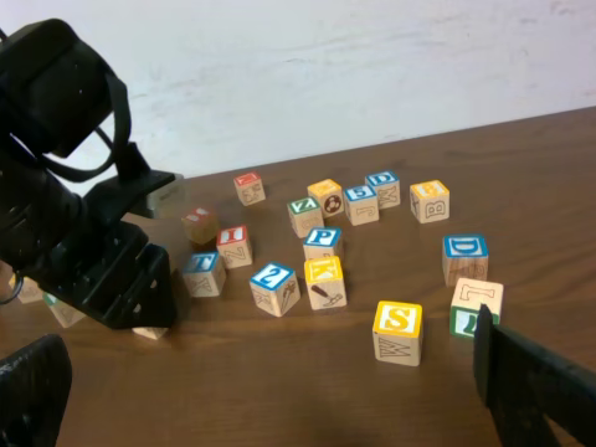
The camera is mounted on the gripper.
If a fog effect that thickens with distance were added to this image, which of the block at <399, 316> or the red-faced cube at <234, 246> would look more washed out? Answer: the red-faced cube
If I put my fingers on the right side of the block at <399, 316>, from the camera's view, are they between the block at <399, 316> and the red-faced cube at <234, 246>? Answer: no
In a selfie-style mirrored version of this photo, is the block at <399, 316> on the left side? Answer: yes
